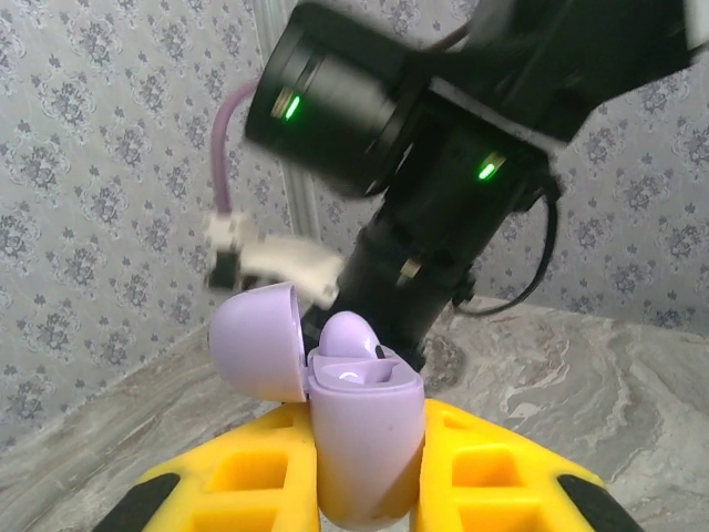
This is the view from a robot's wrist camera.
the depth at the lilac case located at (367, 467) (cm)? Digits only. 6.9
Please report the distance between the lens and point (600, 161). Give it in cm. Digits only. 60.0
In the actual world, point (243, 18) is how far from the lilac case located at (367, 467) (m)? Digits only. 0.834
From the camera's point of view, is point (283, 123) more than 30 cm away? No
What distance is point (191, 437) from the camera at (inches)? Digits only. 19.3
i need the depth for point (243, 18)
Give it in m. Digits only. 0.737
